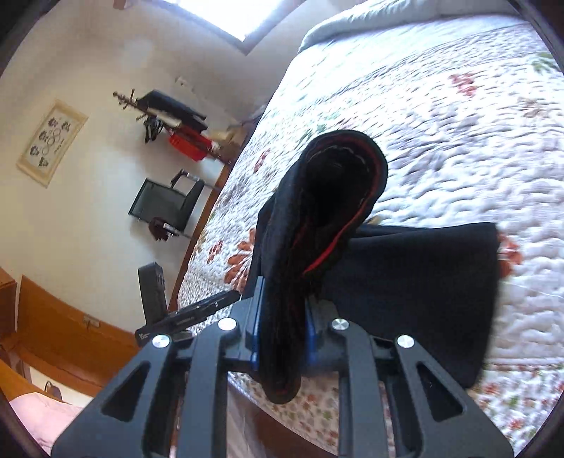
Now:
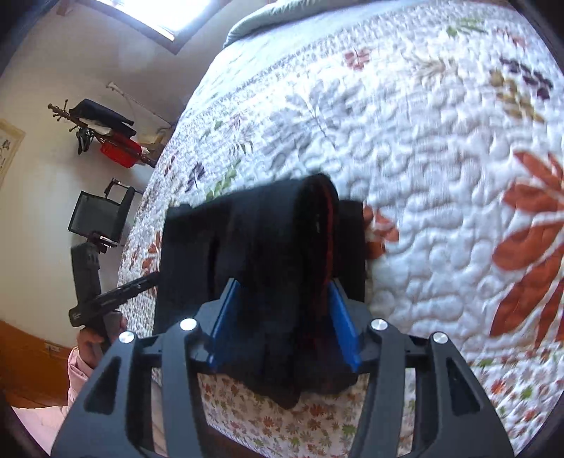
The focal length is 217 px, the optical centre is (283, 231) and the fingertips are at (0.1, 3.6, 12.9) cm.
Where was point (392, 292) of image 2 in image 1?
[513, 305]
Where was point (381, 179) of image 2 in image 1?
[508, 209]
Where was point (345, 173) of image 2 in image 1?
[480, 200]
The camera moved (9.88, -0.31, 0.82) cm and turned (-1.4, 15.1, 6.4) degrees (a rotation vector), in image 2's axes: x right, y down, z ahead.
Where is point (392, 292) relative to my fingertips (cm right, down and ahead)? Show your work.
In image 1: (513, 305)
Lens distortion: too large to triangulate
Estimated depth: about 14.0 cm
Right of the camera: about 7.9 cm
Down from the camera: about 4.4 cm
Offset = (right, down, depth) - fingertips = (7.9, 4.4, 14.0) - (0.1, 3.6, 12.9) = (7.8, 0.8, 1.1) cm
Is that point where the fingertips would close? no
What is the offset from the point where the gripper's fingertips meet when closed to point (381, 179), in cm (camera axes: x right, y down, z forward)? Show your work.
In image 1: (508, 209)
Lens distortion: too large to triangulate
Estimated depth: about 16.9 cm
Right of the camera: about 8.4 cm
Down from the camera: about -4.5 cm
Offset = (right, down, depth) - fingertips = (8.4, -4.5, 16.9) - (0.1, 3.6, 12.9) = (8.3, -8.1, 4.0) cm
Is that point where the fingertips would close? no
